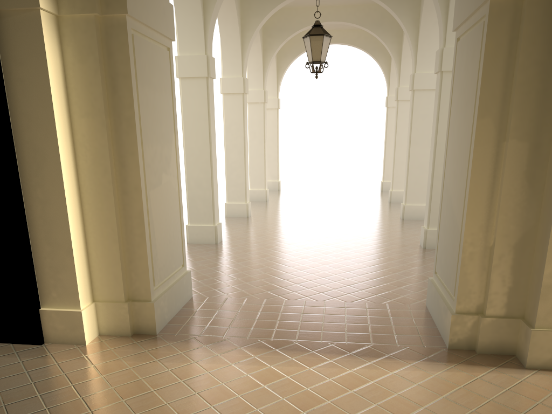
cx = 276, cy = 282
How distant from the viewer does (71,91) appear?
5.10m

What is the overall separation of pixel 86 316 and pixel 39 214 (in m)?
1.27

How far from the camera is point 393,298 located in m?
7.16

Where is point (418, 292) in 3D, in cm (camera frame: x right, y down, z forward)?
(223, 17, 740)

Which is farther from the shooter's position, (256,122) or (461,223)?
(256,122)

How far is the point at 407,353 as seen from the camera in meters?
5.34

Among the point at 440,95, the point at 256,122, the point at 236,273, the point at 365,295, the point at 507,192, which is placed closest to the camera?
the point at 507,192

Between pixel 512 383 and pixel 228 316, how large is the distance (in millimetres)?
3538

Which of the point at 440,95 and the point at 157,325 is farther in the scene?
the point at 440,95

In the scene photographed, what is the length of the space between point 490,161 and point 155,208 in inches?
151

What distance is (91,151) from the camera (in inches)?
207

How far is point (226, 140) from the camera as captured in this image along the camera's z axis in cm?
1398

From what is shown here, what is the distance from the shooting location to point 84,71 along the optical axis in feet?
16.5

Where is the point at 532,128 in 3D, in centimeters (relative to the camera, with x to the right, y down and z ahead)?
(251, -150, 462)

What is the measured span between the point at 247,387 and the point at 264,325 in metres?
1.59

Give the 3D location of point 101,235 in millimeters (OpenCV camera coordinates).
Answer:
(-2054, -552, 5544)

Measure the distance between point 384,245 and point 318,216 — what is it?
4269mm

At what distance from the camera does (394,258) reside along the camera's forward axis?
951 cm

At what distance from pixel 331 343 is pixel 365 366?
26.3 inches

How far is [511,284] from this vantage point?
200 inches

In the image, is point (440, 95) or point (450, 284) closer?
point (450, 284)

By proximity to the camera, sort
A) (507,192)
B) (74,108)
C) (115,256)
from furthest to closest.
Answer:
1. (115,256)
2. (74,108)
3. (507,192)

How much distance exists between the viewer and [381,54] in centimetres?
1967
